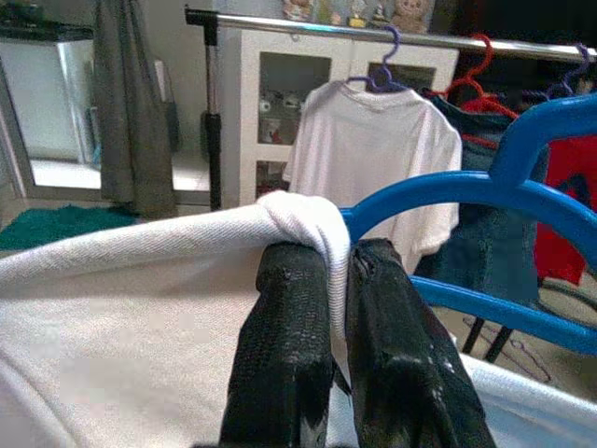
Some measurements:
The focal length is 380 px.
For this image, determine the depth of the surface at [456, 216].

It's 68.2 centimetres away.

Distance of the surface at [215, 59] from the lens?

Its depth is about 66.1 centimetres.

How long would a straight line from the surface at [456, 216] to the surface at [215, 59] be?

Approximately 51.4 centimetres.

